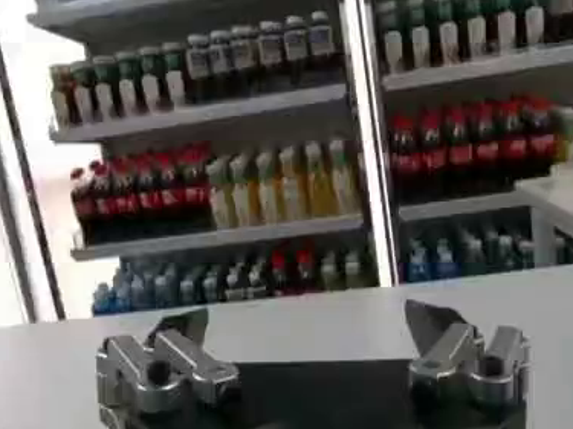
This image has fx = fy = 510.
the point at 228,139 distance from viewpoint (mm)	1754
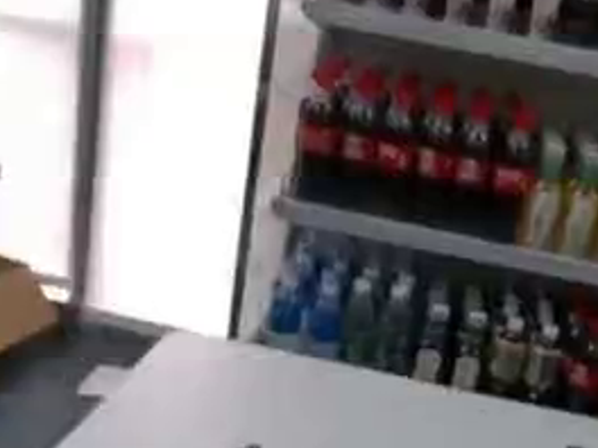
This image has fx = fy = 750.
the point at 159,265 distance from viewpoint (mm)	2180
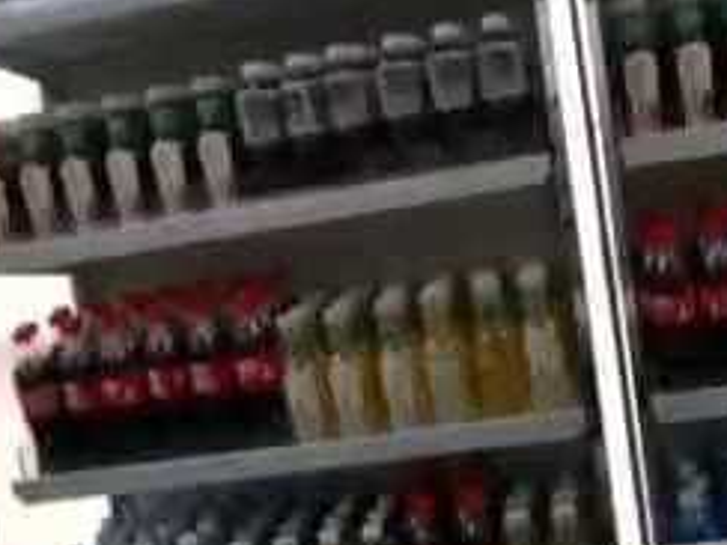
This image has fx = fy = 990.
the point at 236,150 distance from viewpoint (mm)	1508
